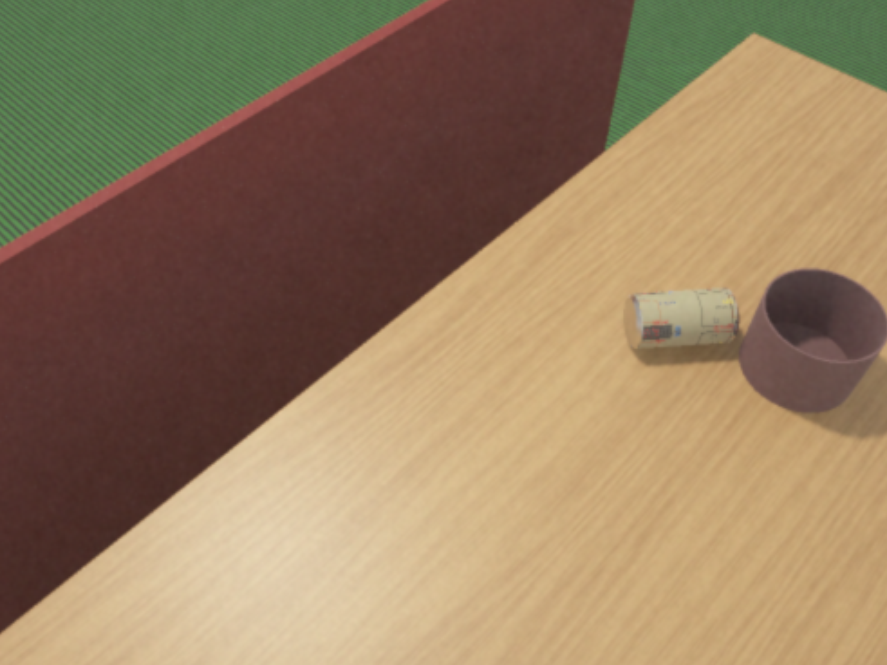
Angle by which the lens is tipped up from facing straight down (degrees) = 38
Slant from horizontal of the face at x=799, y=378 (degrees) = 89
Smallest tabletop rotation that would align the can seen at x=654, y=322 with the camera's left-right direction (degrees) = 5
